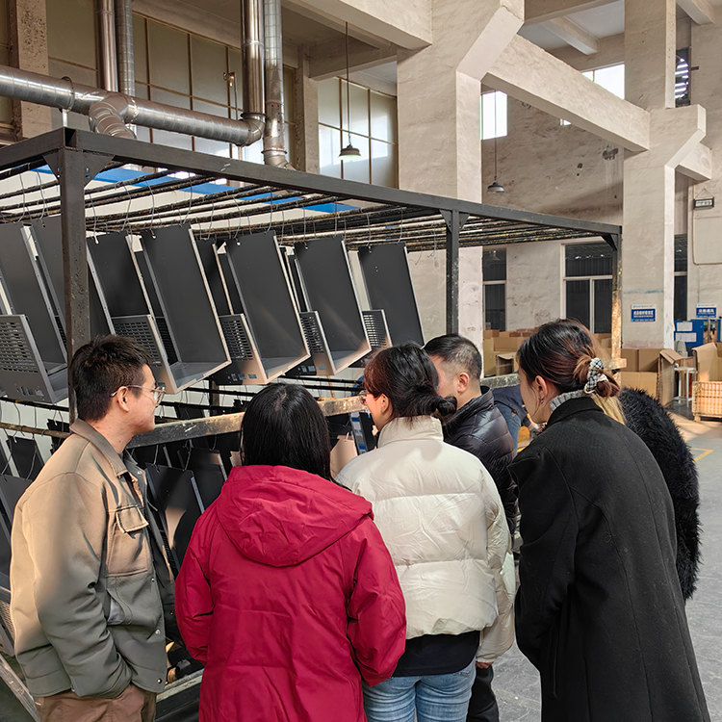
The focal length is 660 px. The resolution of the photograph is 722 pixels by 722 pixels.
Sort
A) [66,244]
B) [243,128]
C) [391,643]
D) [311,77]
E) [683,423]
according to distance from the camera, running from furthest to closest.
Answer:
[311,77]
[683,423]
[243,128]
[66,244]
[391,643]

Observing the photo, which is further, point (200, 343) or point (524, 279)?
point (524, 279)

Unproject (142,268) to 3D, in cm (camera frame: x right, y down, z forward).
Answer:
(-106, -45, 318)

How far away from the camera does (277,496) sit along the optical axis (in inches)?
55.6

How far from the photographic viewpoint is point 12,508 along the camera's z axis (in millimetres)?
2629

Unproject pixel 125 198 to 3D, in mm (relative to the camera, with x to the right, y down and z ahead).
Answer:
(-1158, -798, 3230)

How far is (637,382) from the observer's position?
1045 cm

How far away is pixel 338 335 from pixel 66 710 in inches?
85.6

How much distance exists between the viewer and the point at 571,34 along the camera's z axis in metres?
13.1

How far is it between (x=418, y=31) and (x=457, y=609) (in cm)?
660

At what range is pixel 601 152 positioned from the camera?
1380 centimetres

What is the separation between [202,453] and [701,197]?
1280 cm

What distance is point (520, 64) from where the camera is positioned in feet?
26.0

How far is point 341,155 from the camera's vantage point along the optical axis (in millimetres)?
11664

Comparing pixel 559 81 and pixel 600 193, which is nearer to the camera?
pixel 559 81

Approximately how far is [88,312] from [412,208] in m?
2.14

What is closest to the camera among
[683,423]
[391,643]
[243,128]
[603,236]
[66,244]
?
[391,643]

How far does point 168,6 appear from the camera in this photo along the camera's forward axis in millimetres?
10406

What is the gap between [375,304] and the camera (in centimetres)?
395

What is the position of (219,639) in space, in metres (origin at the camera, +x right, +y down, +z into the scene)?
(-0.31, 0.62, 1.46)

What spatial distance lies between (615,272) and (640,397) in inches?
151

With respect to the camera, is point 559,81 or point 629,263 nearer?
point 559,81

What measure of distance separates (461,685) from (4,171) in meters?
2.63
